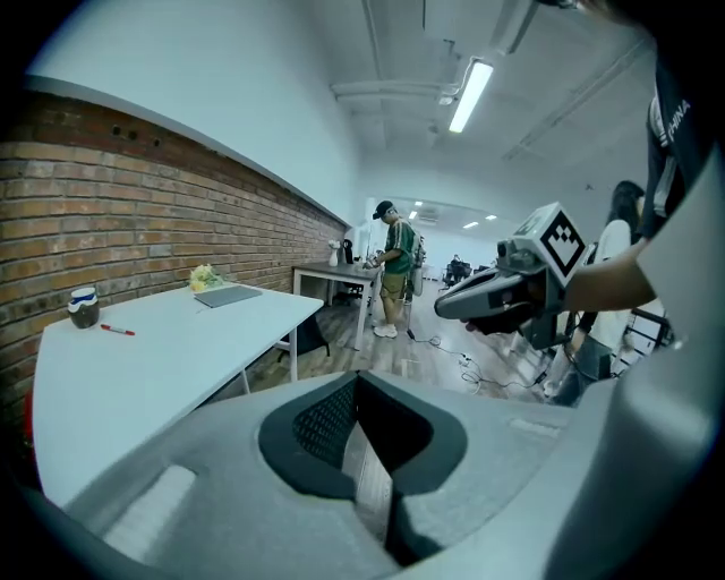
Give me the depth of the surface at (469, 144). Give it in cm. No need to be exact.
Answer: 237
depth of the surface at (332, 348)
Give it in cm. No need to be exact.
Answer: 166
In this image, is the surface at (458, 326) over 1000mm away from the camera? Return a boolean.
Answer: True
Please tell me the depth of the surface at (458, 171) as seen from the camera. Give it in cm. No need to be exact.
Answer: 263
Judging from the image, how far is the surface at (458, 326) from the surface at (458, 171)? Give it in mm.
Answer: 2881
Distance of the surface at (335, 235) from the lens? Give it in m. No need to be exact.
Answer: 2.74
